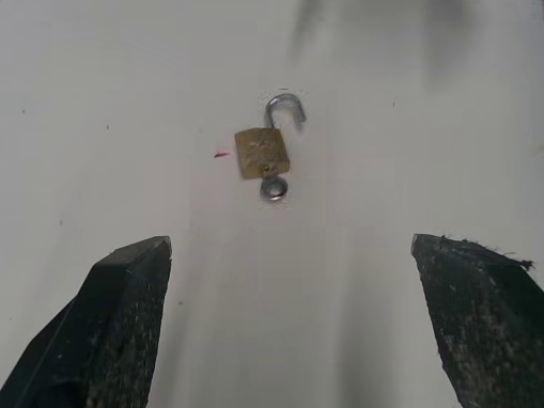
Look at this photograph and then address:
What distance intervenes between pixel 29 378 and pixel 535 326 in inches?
2.97

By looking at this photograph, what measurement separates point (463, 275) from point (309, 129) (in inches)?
6.00

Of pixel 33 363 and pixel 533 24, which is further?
pixel 533 24

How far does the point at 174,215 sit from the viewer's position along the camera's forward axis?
0.204 metres

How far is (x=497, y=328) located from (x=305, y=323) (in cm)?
10.9

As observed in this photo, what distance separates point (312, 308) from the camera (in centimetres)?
17.5

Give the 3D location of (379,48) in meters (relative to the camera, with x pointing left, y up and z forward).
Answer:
(-0.064, 0.092, 0.252)

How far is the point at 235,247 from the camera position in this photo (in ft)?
0.633

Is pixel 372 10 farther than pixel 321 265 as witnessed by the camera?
Yes

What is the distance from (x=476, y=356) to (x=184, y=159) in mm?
174

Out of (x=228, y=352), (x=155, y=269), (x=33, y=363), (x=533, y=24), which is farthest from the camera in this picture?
(x=533, y=24)

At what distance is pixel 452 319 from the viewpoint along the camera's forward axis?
3.33 inches

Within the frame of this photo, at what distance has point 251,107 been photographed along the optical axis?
0.235 m

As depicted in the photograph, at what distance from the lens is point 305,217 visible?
0.648 ft

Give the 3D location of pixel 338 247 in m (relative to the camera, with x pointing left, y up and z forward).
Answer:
(-0.029, -0.019, 0.188)

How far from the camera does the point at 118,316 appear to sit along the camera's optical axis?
6.7 centimetres

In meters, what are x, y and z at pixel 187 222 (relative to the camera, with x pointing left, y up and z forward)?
(0.041, -0.009, 0.201)

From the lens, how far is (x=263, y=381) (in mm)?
162

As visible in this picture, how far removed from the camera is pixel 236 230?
197mm

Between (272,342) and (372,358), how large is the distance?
0.040 m

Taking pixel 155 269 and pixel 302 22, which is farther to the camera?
pixel 302 22

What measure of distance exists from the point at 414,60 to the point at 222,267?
0.163 meters

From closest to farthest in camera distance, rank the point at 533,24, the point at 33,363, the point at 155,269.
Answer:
the point at 33,363
the point at 155,269
the point at 533,24
